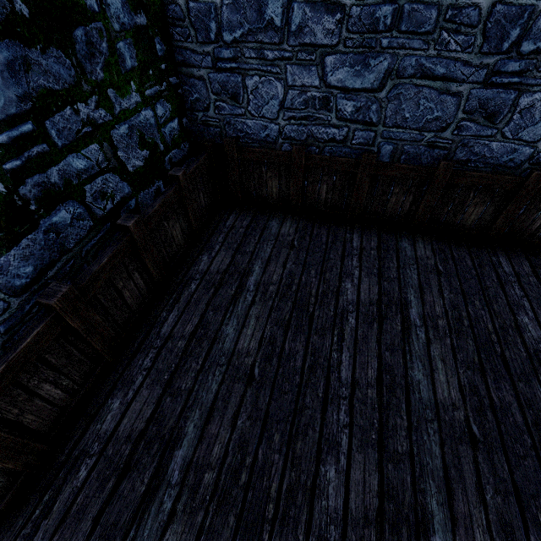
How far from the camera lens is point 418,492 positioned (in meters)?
2.08

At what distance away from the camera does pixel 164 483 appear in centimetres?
213

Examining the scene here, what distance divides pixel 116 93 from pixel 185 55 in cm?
124

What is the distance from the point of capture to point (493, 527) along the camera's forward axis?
1952 mm

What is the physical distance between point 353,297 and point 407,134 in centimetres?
210

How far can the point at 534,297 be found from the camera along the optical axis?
332 centimetres

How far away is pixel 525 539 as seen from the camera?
1906mm

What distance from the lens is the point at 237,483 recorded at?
2.13 metres

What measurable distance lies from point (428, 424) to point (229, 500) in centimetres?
179

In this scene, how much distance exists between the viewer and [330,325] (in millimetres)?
3080

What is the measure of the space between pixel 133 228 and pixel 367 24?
10.2 ft

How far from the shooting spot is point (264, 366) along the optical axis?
2.77 meters

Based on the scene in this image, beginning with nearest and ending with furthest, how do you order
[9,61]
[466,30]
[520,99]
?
1. [9,61]
2. [466,30]
3. [520,99]

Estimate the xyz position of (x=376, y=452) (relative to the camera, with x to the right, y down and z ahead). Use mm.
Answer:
(886, 1522, 2260)

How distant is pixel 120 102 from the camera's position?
106 inches

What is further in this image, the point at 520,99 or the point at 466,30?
the point at 520,99

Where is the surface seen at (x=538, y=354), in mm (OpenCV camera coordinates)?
(2808, 880, 2830)

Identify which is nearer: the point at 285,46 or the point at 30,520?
the point at 30,520

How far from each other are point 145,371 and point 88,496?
98cm

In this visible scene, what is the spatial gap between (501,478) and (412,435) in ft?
2.18

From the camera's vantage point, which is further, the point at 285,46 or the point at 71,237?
the point at 285,46

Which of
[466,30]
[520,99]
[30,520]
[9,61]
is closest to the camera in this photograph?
[9,61]

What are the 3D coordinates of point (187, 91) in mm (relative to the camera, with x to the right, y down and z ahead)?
(-1113, -2391, 3617)
